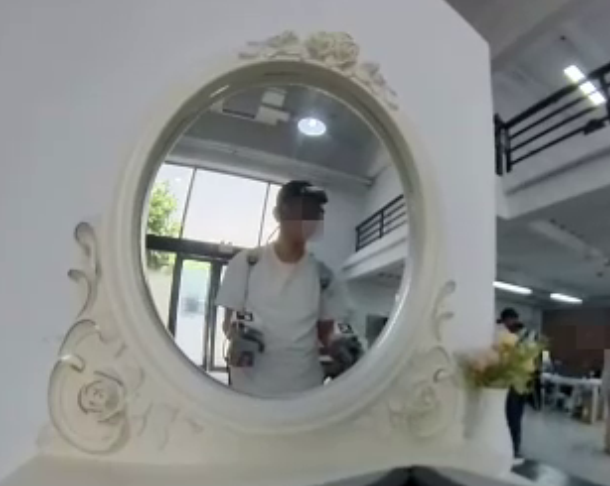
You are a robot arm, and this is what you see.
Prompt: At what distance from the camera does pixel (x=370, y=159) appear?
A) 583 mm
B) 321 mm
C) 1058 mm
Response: A

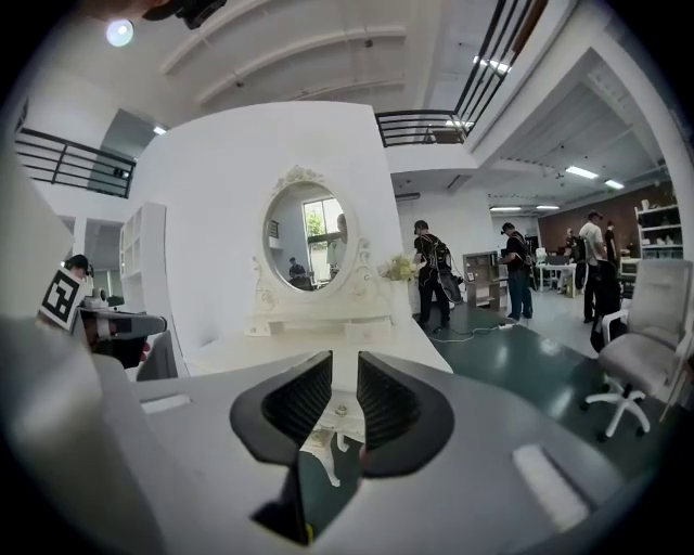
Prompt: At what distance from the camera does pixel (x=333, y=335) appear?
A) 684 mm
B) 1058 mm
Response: A

